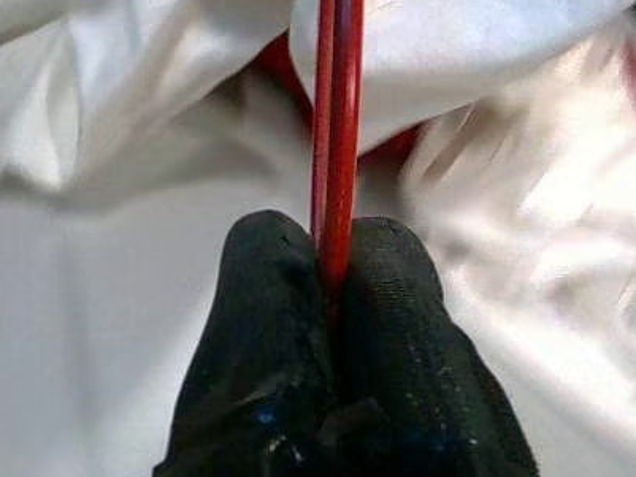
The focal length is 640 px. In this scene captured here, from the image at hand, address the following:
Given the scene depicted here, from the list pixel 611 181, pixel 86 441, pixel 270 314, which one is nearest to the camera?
pixel 270 314

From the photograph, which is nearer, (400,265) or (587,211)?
(400,265)

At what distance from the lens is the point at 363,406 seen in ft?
0.20

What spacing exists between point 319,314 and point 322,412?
0.01 meters

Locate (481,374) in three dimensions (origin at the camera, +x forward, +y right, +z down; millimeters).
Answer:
(66, 16, 13)

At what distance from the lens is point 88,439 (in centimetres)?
19.1

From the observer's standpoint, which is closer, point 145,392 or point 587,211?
point 145,392

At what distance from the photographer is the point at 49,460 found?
0.600ft

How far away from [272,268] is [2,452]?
0.476 feet

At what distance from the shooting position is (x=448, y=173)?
328 millimetres

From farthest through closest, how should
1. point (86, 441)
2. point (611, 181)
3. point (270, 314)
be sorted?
point (611, 181)
point (86, 441)
point (270, 314)

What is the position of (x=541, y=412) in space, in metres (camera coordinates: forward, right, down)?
(0.290, 0.096, 0.075)

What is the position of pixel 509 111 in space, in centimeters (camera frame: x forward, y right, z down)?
(32.6, 9.5, -6.3)

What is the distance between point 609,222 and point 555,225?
0.02m

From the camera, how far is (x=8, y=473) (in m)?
0.18

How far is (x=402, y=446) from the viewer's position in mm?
59

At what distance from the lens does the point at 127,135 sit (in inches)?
10.07

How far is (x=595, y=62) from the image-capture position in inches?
13.40

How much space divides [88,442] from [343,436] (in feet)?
0.50

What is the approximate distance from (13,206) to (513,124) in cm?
23.4

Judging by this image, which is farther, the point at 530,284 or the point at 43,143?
the point at 530,284

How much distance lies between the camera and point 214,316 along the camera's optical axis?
0.07 metres
